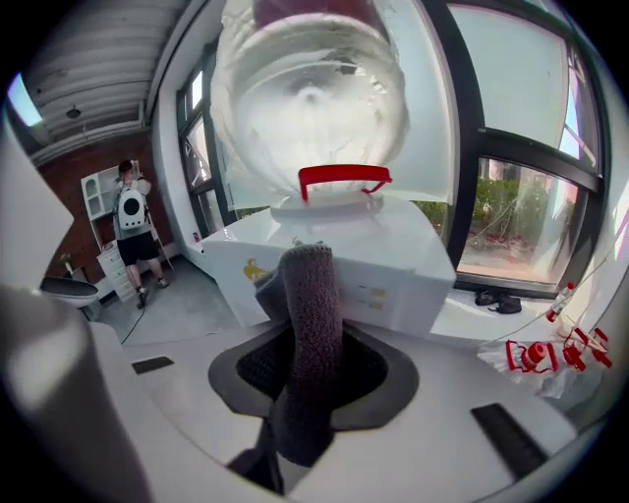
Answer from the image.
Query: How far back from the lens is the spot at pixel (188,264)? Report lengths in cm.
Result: 205.0cm
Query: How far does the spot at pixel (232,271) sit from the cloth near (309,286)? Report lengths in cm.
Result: 14.8cm
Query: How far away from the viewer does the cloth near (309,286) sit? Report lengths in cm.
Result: 7.8cm
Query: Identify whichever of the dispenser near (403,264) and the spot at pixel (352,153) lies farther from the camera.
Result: the spot at pixel (352,153)
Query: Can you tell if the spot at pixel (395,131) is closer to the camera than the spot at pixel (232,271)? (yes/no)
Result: yes
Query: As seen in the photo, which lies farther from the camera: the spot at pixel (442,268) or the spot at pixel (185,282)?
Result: the spot at pixel (185,282)
